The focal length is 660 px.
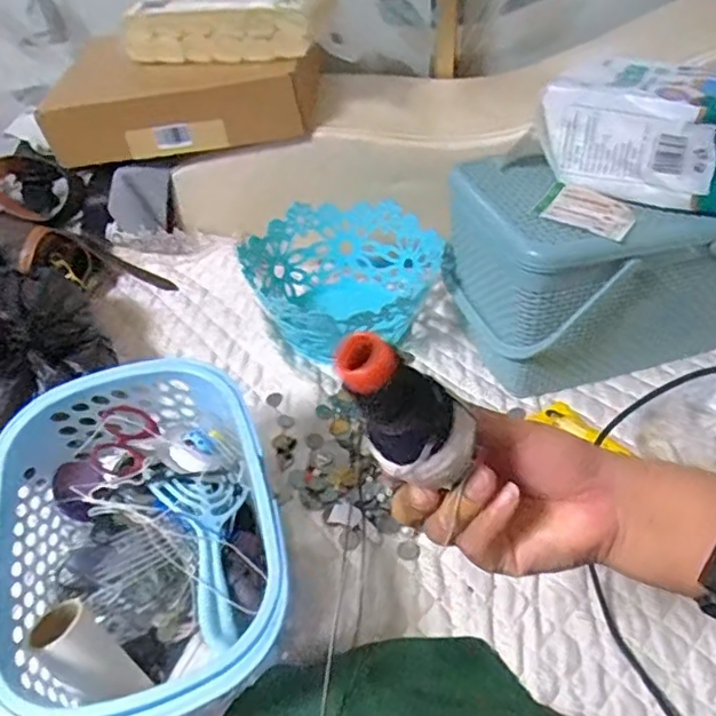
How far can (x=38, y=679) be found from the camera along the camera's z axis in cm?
46.2

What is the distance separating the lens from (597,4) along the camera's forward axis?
106.7cm

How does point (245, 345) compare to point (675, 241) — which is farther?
point (245, 345)

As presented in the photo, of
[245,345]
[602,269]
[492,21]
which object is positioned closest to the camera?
[602,269]

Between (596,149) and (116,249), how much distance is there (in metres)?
0.668

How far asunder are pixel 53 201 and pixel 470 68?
703 millimetres

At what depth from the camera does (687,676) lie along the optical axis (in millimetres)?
526

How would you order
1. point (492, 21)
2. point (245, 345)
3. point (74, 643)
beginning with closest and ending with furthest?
1. point (74, 643)
2. point (245, 345)
3. point (492, 21)

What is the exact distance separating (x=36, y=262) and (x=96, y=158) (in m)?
0.186

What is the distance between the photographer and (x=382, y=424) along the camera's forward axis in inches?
10.77

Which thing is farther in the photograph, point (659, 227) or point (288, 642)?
point (659, 227)

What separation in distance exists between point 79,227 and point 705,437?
843mm

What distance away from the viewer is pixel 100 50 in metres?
0.948

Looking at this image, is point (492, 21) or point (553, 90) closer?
point (553, 90)

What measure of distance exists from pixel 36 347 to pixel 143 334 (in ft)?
0.620

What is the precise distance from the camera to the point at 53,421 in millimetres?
561

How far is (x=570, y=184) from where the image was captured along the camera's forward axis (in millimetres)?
659

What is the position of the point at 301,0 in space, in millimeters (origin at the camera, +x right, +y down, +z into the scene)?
(-70, -442, 812)

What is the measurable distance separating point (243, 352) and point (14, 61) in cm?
75.9

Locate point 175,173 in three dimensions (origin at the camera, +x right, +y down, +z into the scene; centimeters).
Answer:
(-26.6, -26.9, 95.9)

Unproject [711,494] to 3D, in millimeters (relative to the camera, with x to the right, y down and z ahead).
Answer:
(178, 69, 331)

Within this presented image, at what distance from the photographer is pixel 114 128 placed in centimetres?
88.7

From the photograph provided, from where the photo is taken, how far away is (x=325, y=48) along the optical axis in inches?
33.20
